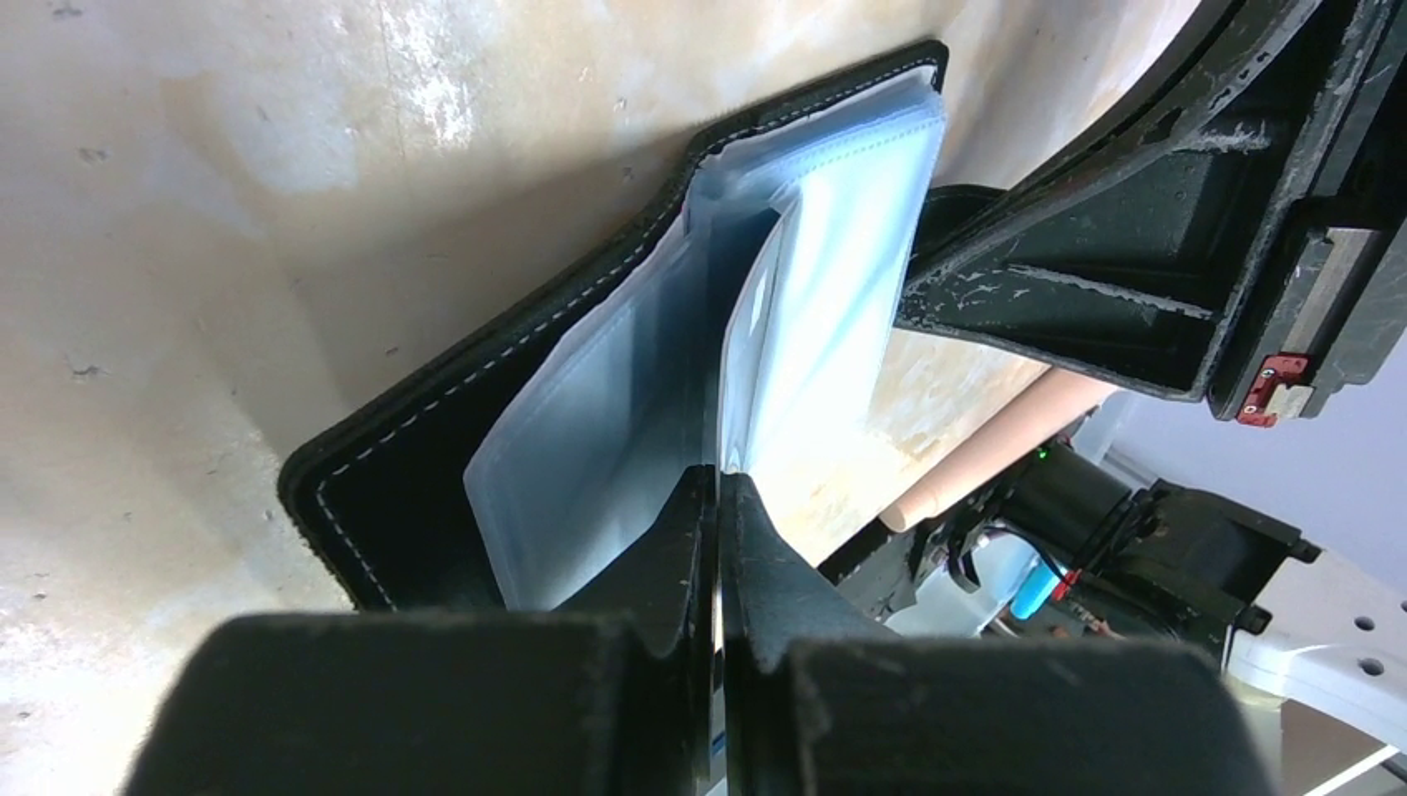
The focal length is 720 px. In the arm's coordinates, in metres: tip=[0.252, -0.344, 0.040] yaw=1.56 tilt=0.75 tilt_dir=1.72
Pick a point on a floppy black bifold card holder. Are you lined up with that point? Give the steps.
Floppy black bifold card holder: pixel (374, 498)
Spot straight below the gripper: (656, 440)
Error right in the image ≈ -0.055 m
Error up in the image ≈ 0.024 m (measured in the arm's xy plane; from this camera angle, the point appears below the landing spot)
Image right, in the arm's axes = (cos(yaw), sin(yaw)) = (cos(1.56), sin(1.56)) = (0.011, 1.000)
Image up, in the arm's axes = (-sin(yaw), cos(yaw)) = (-1.000, 0.011)
Move = error right · image right + error up · image up = -0.055 · (0.011, 1.000) + 0.024 · (-1.000, 0.011) = (-0.025, -0.055) m
New position = tip + move = (0.252, -0.344) + (-0.025, -0.055) = (0.227, -0.399) m
Length of the move = √((-0.025)² + (-0.055)²) = 0.060 m
Lined up (within 0.02 m)? 0.060 ≥ 0.02, so no
